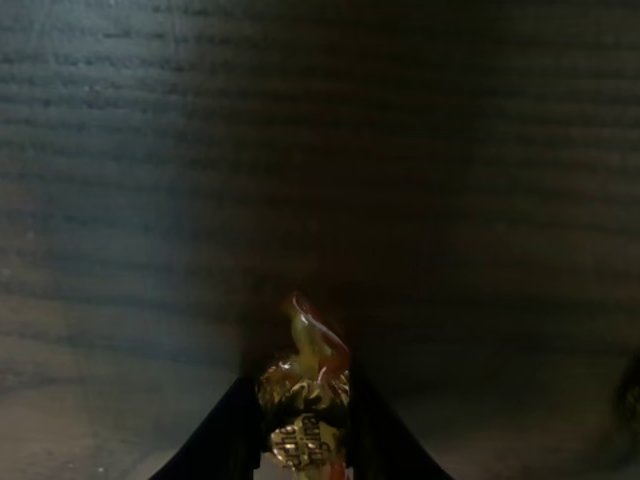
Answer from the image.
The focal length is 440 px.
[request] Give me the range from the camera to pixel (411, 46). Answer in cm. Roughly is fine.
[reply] About 7 centimeters.
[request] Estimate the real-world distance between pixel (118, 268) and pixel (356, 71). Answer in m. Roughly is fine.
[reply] About 0.06 meters.
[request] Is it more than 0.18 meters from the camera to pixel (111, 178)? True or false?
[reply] False.
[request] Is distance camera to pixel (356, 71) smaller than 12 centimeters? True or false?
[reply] True.
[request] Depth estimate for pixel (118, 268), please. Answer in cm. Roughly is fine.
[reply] About 8 centimeters.
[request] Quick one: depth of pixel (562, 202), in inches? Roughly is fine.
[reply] About 3 inches.
